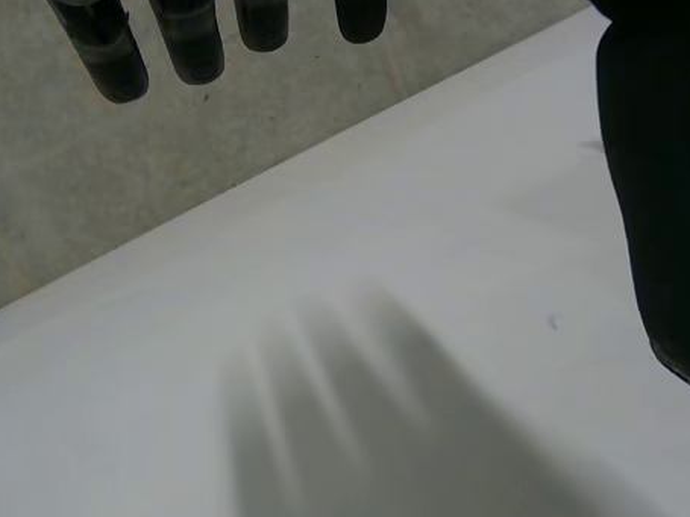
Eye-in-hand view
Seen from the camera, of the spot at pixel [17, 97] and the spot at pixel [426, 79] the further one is the spot at pixel [426, 79].
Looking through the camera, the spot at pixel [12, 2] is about 0.593 meters away.
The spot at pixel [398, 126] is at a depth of 0.614 meters.
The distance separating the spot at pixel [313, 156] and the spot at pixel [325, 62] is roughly 0.114 meters.
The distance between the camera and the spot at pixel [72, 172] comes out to 0.651 meters.
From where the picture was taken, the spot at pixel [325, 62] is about 0.682 meters away.
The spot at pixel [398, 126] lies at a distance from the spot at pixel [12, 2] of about 0.390 meters.
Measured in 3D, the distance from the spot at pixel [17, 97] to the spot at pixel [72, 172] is 0.086 meters.
